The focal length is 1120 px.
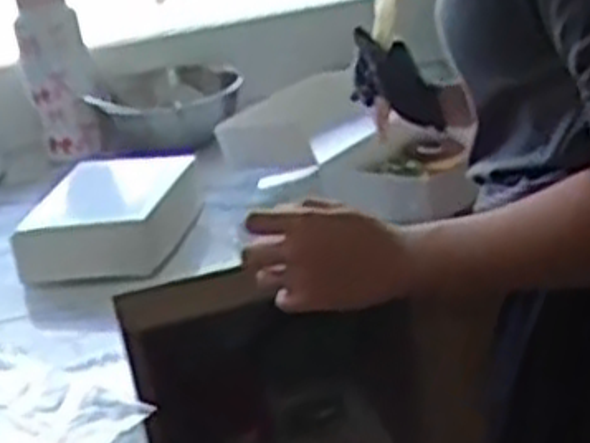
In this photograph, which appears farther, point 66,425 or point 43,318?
point 43,318

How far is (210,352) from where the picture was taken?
1298 mm

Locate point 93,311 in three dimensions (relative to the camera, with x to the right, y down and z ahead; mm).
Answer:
(-194, 87, 1089)

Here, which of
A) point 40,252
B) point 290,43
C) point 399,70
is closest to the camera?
point 40,252

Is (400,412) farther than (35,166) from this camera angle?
No

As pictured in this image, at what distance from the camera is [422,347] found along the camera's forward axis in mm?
1205

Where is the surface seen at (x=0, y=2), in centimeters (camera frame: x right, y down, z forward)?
(-35.6, -26.5, 137.3)

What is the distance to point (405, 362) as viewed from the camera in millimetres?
1264

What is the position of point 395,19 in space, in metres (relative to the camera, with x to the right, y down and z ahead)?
(0.108, -0.216, 1.196)

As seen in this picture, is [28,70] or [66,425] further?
[28,70]

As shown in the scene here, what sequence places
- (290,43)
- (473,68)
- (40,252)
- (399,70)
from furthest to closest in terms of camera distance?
(290,43), (399,70), (40,252), (473,68)

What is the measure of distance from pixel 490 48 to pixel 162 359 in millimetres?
633

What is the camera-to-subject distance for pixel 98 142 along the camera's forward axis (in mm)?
1450

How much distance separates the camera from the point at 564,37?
71.8 centimetres

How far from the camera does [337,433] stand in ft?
4.422

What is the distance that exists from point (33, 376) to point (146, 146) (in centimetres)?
52.7

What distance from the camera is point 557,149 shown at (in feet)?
2.731

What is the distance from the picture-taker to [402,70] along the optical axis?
1226 mm

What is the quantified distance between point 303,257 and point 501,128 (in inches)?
7.50

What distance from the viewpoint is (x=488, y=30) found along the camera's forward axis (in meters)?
0.799

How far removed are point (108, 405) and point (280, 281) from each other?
0.601ft

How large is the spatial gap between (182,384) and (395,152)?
1.197 ft

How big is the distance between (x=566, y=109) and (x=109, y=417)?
42.3 centimetres
